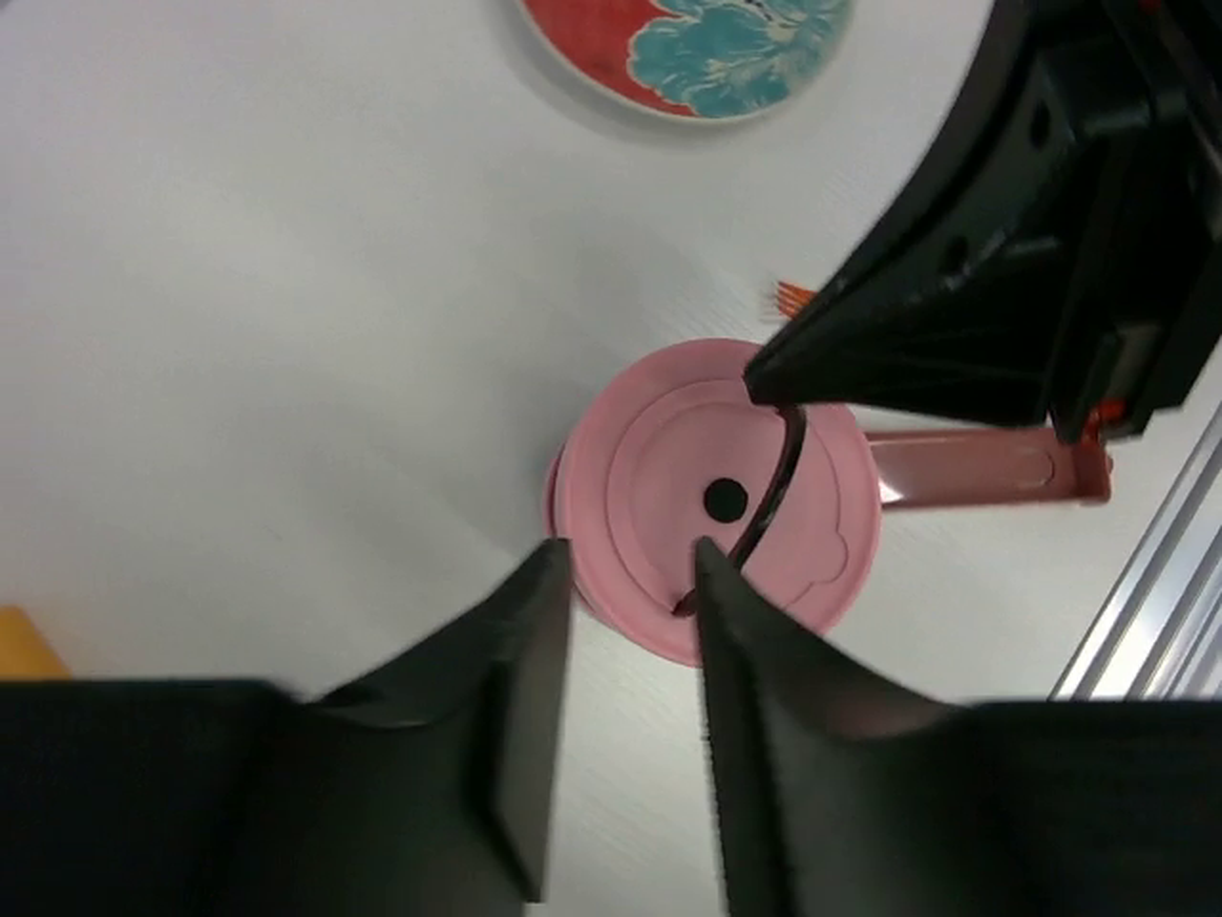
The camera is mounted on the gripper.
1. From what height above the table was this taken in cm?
41.1 cm
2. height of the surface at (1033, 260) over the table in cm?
28.0 cm
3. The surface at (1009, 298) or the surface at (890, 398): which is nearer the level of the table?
The surface at (890, 398)
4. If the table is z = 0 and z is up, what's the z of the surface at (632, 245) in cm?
0.0 cm
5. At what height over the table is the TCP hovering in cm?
26.3 cm
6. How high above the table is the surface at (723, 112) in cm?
1.9 cm
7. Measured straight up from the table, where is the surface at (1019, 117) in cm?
29.0 cm
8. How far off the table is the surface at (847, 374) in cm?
22.1 cm
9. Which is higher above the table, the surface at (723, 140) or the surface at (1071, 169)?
The surface at (1071, 169)
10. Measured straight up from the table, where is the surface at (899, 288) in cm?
25.2 cm
